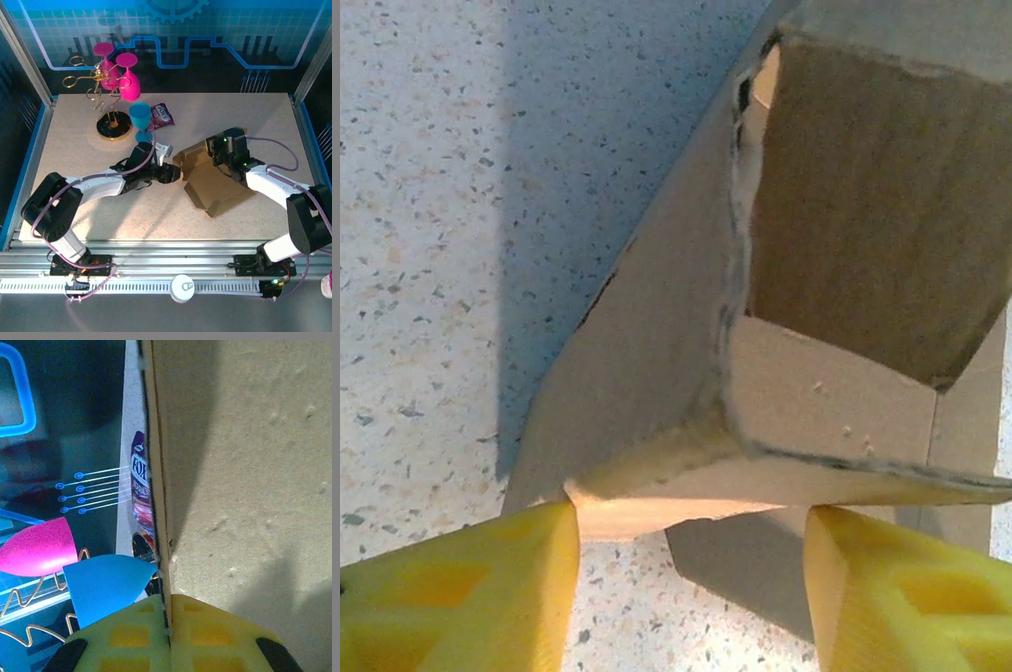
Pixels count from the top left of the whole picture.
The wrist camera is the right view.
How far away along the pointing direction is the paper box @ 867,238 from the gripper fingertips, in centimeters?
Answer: 0.8 cm
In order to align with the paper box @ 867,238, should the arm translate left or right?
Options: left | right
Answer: right
